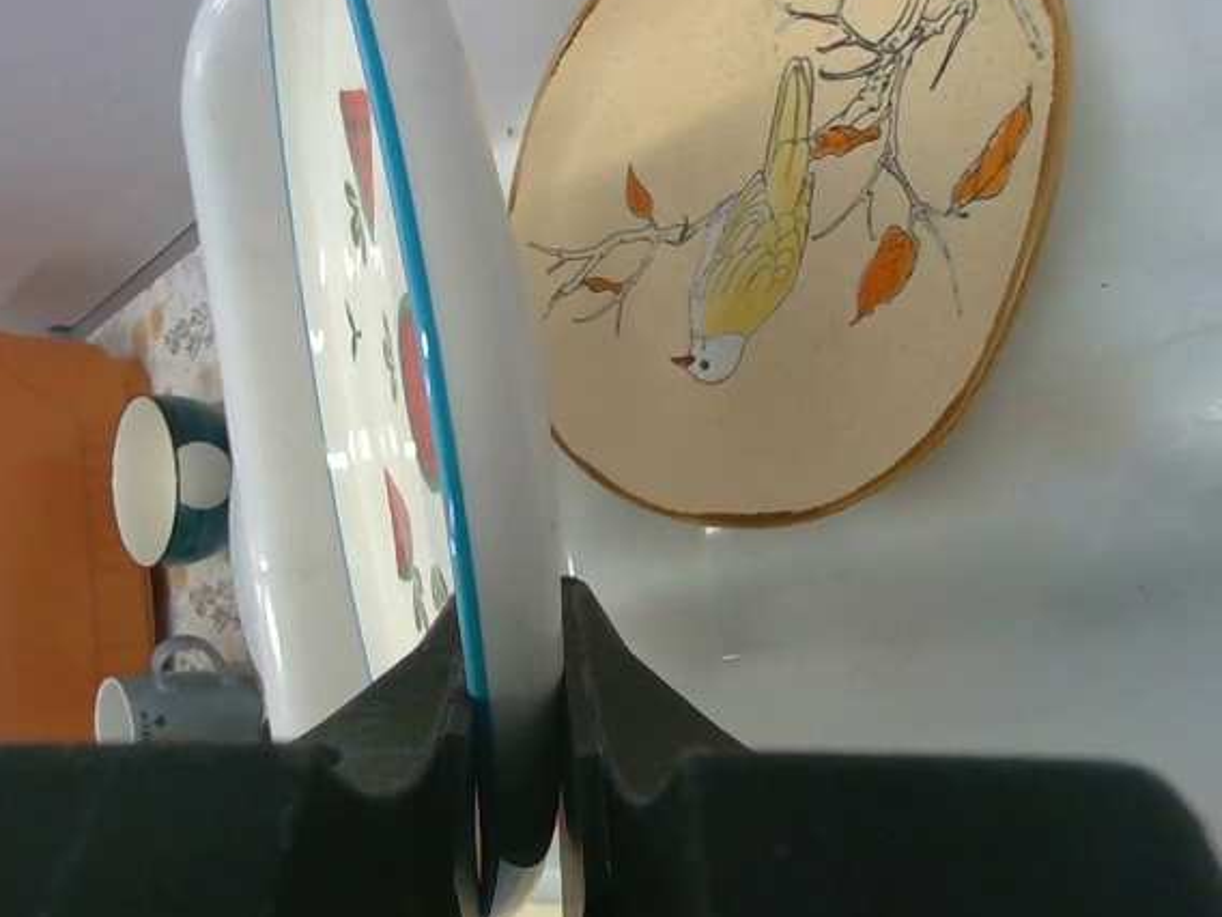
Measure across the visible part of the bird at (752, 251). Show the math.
Physical span ≈ 10.2 cm
Edges: (713, 383), (810, 61)
Span in pixels = √((810 − 713)² + (383 − 61)²) = 336 px
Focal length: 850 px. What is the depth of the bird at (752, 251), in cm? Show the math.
Depth = focal length × physical span ÷ span in pixels = 850 × 10.2 ÷ 336 = 25.8 cm
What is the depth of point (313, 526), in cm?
29.3
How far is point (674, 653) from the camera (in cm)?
31.9
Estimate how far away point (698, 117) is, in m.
0.285
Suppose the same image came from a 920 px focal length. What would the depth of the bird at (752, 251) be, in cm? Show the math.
Depth = focal length × physical span ÷ span in pixels = 920 × 10.2 ÷ 336 = 27.9 cm
